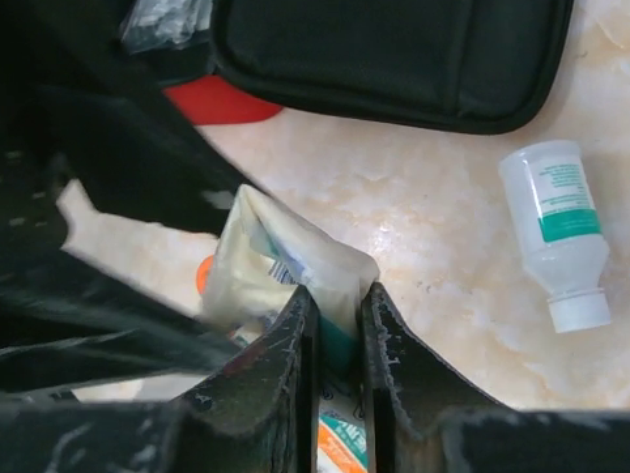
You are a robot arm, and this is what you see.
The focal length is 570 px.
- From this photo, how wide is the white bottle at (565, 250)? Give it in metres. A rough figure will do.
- Around 0.04 m across.
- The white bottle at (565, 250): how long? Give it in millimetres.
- That's around 98 mm.
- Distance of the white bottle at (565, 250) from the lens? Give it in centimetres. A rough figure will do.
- The camera is 29 cm from the white bottle at (565, 250).
